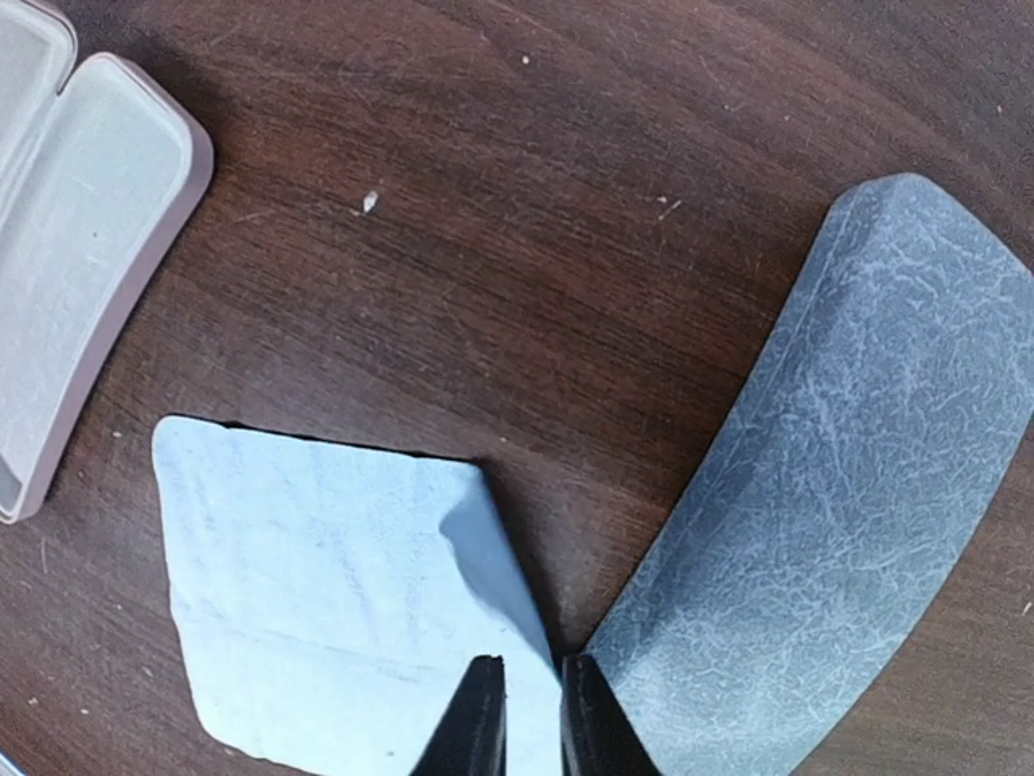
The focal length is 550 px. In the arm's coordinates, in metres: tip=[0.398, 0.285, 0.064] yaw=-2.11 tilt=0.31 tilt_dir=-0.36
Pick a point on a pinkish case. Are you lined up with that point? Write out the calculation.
Pinkish case: pixel (105, 162)
Going straight down, the gripper lands at: (543, 569)
Error right in the picture ~ -0.133 m
Error up in the picture ~ 0.121 m
Picture right, in the arm's axes = (cos(yaw), sin(yaw)) = (cos(-2.11), sin(-2.11)) = (-0.513, -0.858)
Picture up, in the arm's axes = (-sin(yaw), cos(yaw)) = (0.858, -0.513)
Move = error right * picture right + error up * picture up = -0.133 * (-0.513, -0.858) + 0.121 * (0.858, -0.513) = (0.172, 0.052) m
New position = tip + move = (0.398, 0.285) + (0.172, 0.052) = (0.570, 0.337) m
Distance to move = sqrt(0.172**2 + 0.052**2) = 0.180 m
Lined up (within 0.02 m)? 0.180 >= 0.02, so no
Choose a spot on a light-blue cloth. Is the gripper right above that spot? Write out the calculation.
Light-blue cloth: pixel (343, 577)
Going straight down, the gripper lands at: (543, 569)
Error right in the picture ~ -0.057 m
Error up in the picture ~ -0.005 m
Picture right, in the arm's axes = (cos(yaw), sin(yaw)) = (cos(-2.11), sin(-2.11)) = (-0.513, -0.858)
Picture up, in the arm's axes = (-sin(yaw), cos(yaw)) = (0.858, -0.513)
Move = error right * picture right + error up * picture up = -0.057 * (-0.513, -0.858) + (-0.005) * (0.858, -0.513) = (0.025, 0.051) m
New position = tip + move = (0.398, 0.285) + (0.025, 0.051) = (0.423, 0.336) m
Distance to move = sqrt(0.025**2 + 0.051**2) = 0.057 m
Lined up (within 0.02 m)? 0.057 >= 0.02, so no
